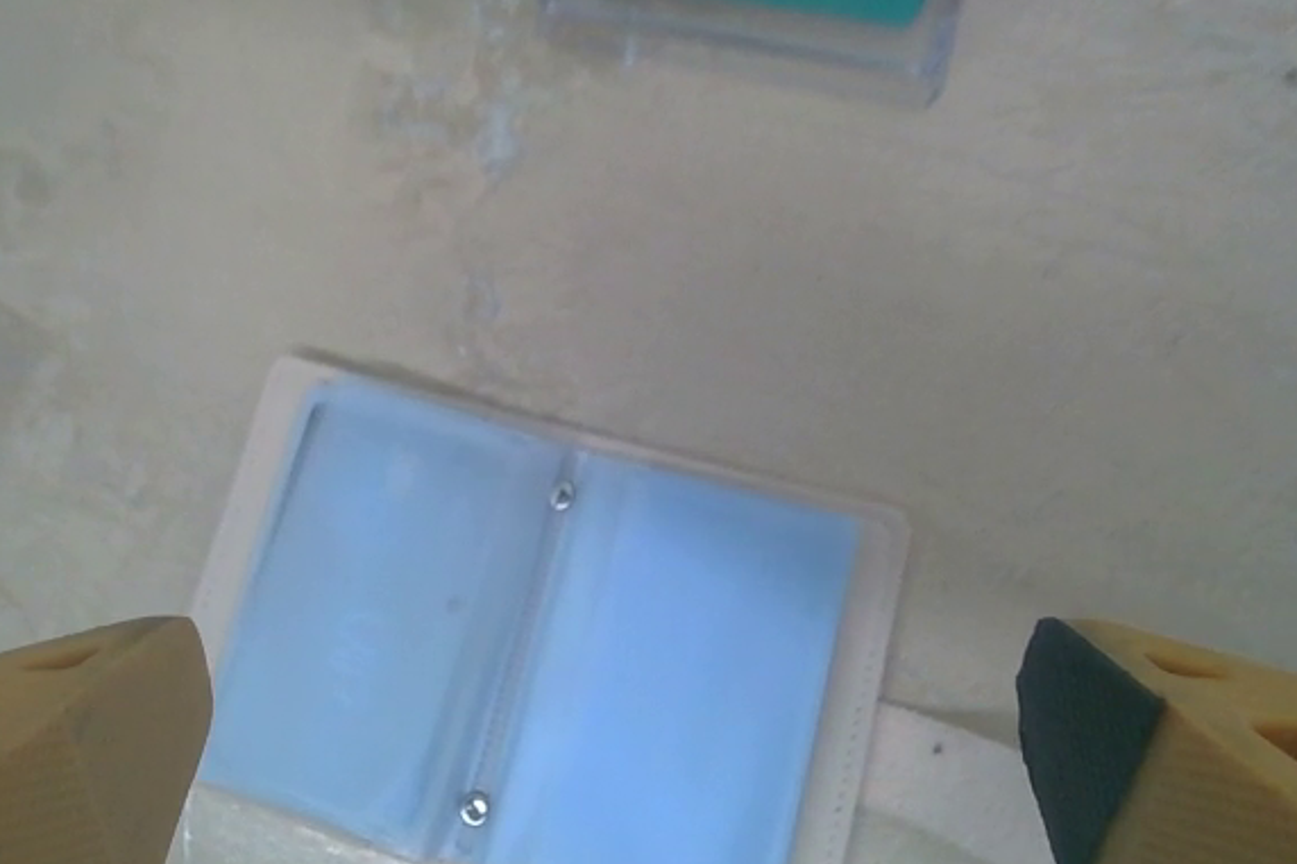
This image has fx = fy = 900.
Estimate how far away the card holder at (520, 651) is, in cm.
21.3
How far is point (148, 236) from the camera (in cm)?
25.1
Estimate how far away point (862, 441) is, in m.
0.207
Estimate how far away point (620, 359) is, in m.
0.221
